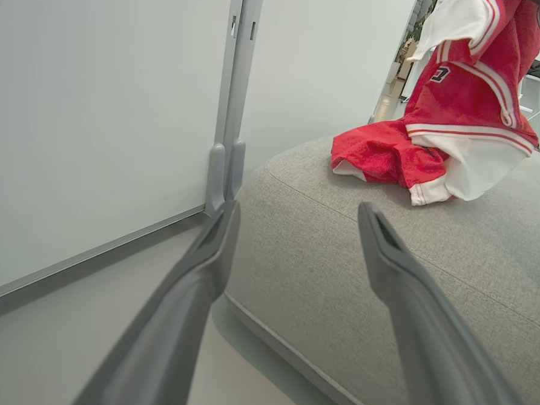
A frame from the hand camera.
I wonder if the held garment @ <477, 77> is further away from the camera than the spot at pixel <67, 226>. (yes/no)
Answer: No
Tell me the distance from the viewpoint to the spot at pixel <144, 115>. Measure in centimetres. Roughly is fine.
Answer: 51
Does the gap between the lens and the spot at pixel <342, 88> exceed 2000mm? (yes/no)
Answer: No
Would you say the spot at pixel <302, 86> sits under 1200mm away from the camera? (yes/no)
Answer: Yes
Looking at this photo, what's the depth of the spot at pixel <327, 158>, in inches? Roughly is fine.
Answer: 17
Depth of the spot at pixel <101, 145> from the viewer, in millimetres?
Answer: 479
